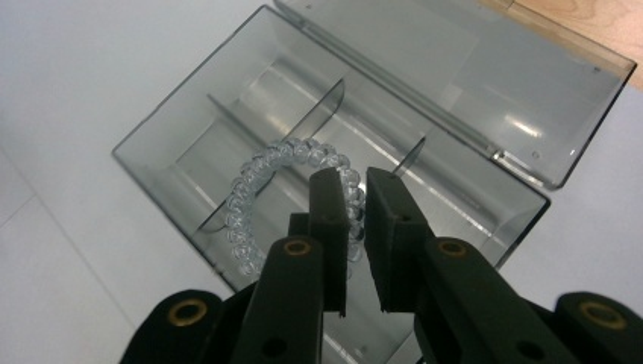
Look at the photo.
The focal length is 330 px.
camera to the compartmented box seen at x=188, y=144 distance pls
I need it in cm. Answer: approx. 22.0 cm
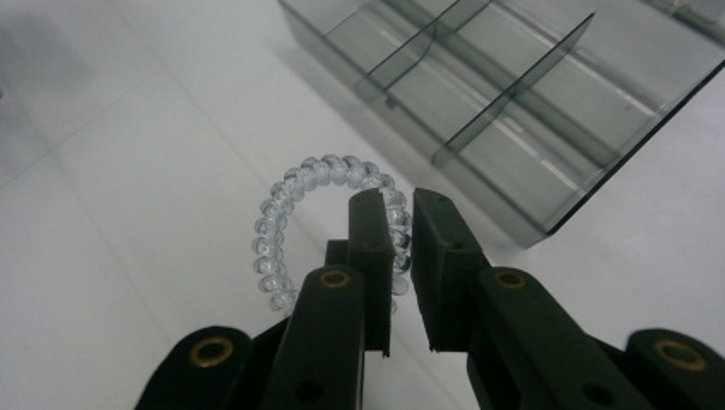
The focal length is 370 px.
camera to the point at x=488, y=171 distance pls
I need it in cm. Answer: approx. 20.3 cm
